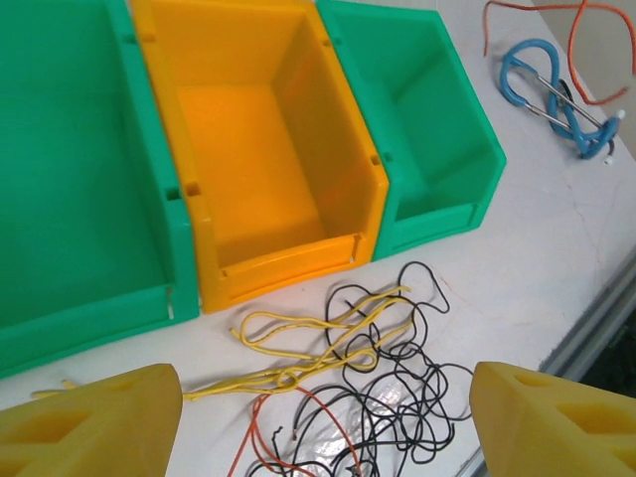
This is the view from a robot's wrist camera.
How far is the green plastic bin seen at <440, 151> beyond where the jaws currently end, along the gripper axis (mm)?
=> 259mm
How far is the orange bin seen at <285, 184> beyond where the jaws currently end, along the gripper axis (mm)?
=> 218mm
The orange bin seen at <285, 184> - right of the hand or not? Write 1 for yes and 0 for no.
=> 0
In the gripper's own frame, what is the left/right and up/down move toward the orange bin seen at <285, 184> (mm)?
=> left 28mm, then down 21mm
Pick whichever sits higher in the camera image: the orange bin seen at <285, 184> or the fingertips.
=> the orange bin seen at <285, 184>
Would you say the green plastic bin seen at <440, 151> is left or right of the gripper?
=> right
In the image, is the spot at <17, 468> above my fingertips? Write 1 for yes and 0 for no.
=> 0
